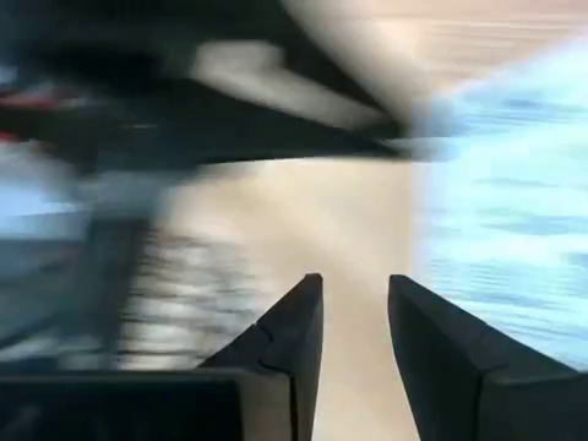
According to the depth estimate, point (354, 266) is 23.0 cm from the camera.
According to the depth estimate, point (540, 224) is 14.3 cm from the camera.
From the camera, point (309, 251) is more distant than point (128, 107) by 16.4 cm.
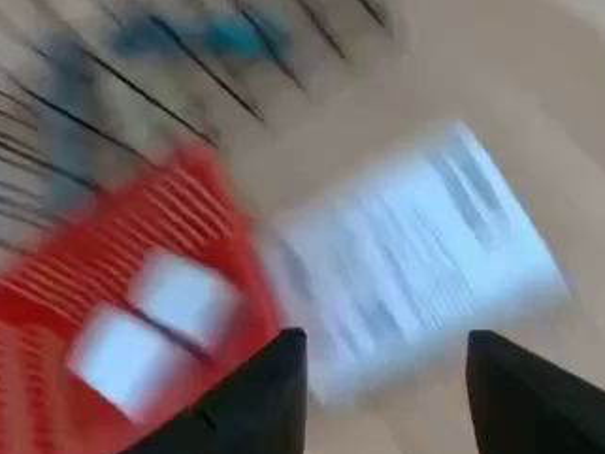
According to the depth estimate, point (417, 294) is 26.8 cm from the camera.
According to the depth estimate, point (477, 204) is 27.3 cm from the camera.
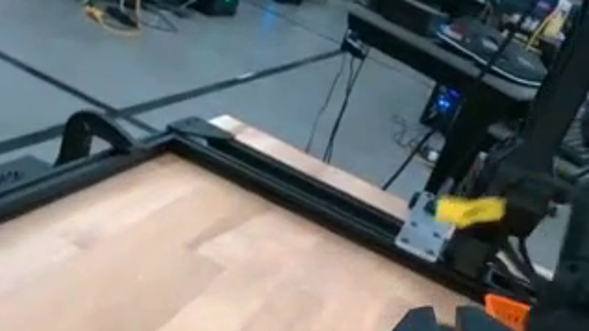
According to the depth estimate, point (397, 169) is 317.7 cm from the camera.
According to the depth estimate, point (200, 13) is 484.8 cm from the camera.
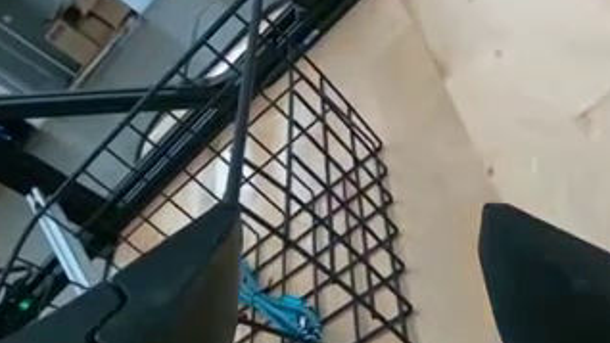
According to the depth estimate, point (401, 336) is 26.9 cm from the camera.
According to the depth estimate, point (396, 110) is 37.4 cm from the camera.
